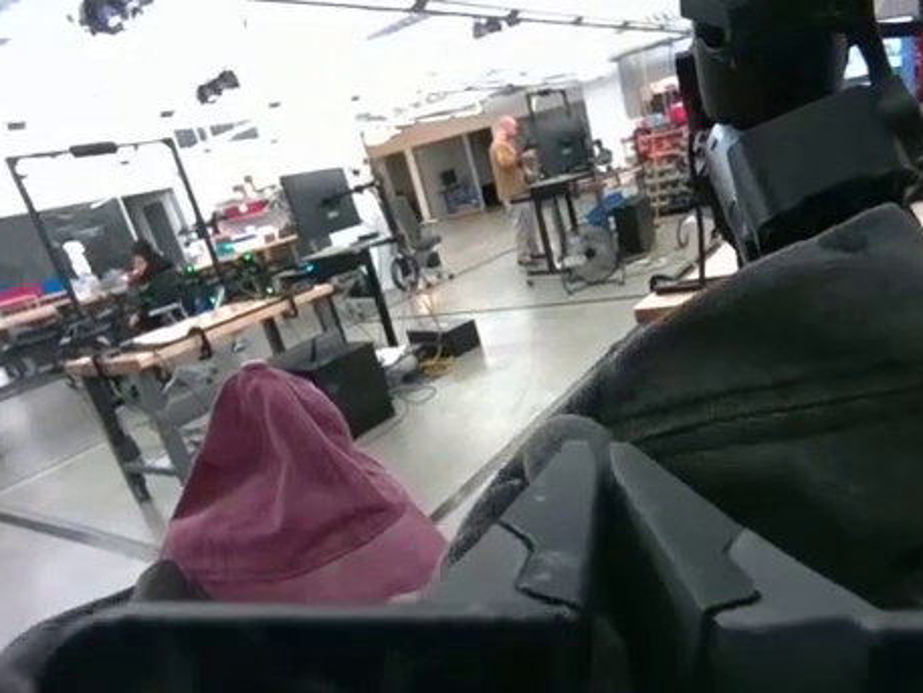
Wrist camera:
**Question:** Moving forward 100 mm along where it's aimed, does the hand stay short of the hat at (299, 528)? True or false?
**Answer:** True

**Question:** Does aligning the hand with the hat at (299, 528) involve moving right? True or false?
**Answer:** False

